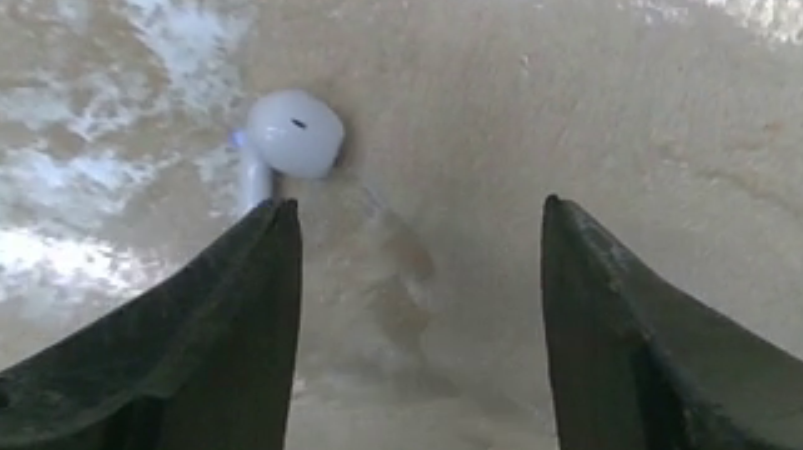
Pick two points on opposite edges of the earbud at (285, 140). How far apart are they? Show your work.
Actual span: about 2.1 cm
Endpoints: (240, 161), (335, 117)
Span in pixels = sqrt((335 - 240)^2 + (161 - 117)^2) = 105 px
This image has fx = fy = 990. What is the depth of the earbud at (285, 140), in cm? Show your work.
Depth = focal length * actual span / span in pixels = 990 * 2.1 / 105 = 19.8 cm
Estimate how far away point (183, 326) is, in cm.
9.4
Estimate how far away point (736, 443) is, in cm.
6.1
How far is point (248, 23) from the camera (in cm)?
19.0
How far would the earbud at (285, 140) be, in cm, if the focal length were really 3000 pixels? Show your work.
Depth = focal length * actual span / span in pixels = 3000 * 2.1 / 105 = 60.0 cm
